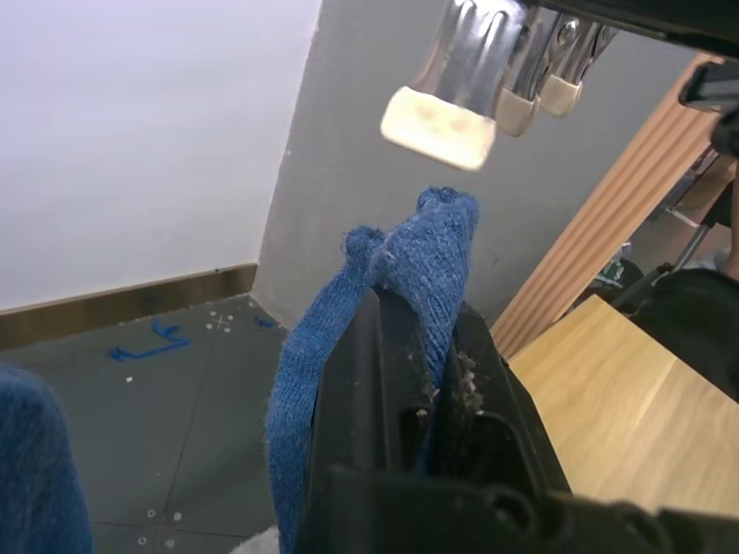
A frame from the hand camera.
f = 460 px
- need distance the spot at pixel 461,364 to the spot at pixel 440,278
Measure in inches.
- Approximately 0.6 inches.
- How far is the spot at pixel 499,425 from me, looking through this camera? Measure in inches.
- Approximately 2.4 inches.
- distance camera the spot at pixel 700,24
Measure in inches.
- Approximately 2.8 inches.
- Check: the spot at pixel 334,397 nearer than 1 inch to camera? Write 1 for yes and 0 for no.
- 0
